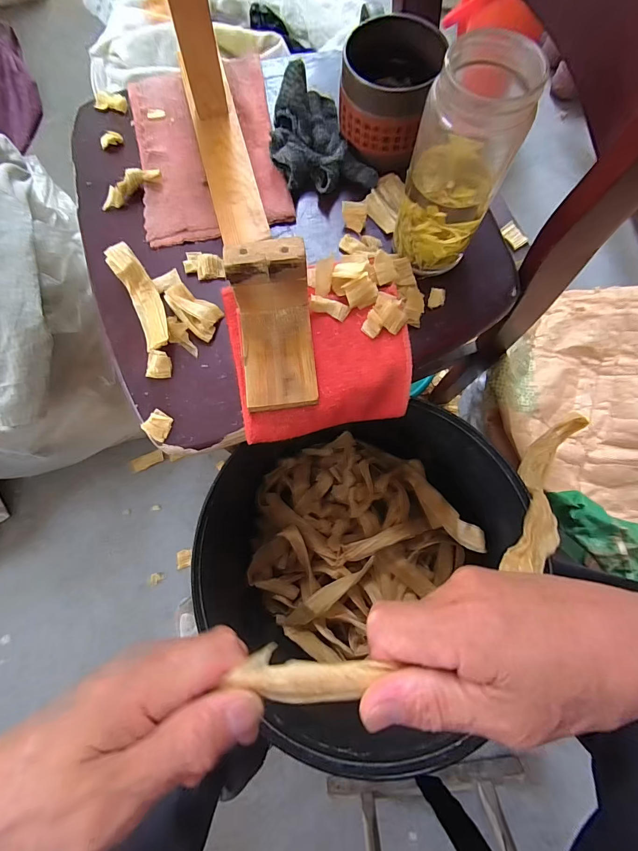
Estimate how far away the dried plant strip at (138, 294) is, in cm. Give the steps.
Opposite edges: (115, 243), (163, 346)
Physical span ≈ 10.4 cm
Span in the image = √((163 - 115)² + (346 - 243)²) = 114 px
Focal length ≈ 370 px
Depth = focal length · physical span / span in the image = 370 · 10.4 / 114 = 33.8 cm
